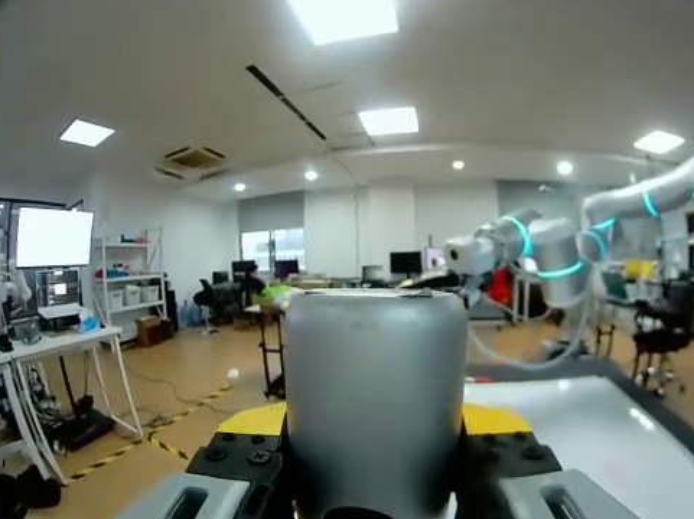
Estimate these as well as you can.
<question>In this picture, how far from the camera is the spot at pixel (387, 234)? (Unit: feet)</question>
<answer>In camera coordinates, the spot at pixel (387, 234) has a depth of 16.6 ft.</answer>
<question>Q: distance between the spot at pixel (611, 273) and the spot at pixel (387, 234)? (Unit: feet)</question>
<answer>The distance of the spot at pixel (611, 273) from the spot at pixel (387, 234) is about 11.8 ft.</answer>
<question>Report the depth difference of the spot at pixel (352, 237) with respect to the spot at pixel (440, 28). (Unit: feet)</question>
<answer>Taking the spot at pixel (440, 28) as the reference, the spot at pixel (352, 237) is farther away by 11.7 ft.</answer>
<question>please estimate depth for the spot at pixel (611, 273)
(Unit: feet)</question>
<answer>The range from the camera to the spot at pixel (611, 273) is 6.0 ft.</answer>
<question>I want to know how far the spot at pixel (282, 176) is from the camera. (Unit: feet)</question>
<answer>The spot at pixel (282, 176) is at a depth of 15.5 ft.</answer>
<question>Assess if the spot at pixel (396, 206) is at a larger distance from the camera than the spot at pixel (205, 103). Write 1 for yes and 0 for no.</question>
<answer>1</answer>
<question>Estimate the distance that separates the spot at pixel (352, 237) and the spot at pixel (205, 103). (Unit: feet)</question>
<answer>A string stretched from the spot at pixel (352, 237) to the spot at pixel (205, 103) would measure 10.9 ft.</answer>
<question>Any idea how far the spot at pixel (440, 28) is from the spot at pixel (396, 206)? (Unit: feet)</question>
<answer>distance from the spot at pixel (440, 28) to the spot at pixel (396, 206) is roughly 11.6 ft</answer>
